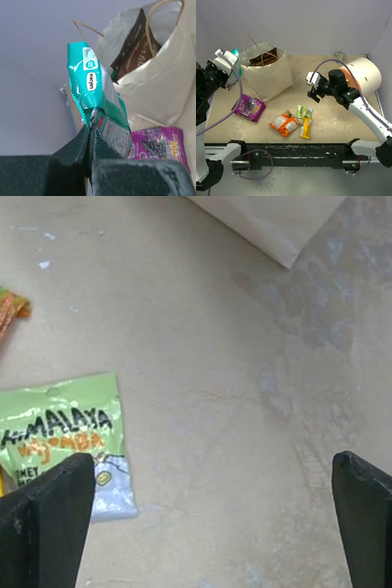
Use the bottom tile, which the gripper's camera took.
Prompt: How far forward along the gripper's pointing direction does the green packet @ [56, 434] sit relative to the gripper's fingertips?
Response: 0.106 m

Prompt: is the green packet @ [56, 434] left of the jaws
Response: yep

